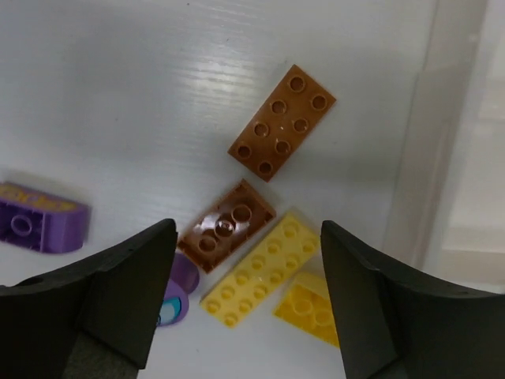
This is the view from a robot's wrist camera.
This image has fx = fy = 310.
Suppose the photo fades out column by column, beginning on the left. Is the purple lego at (39,221) gone before the middle of the picture?
A: no B: yes
Answer:
B
If the brown lego at (298,102) and the purple lego at (39,221) were accidentally swapped, on which side of the brown lego at (298,102) would the purple lego at (39,221) then be, left or right?
A: right B: left
Answer:
A
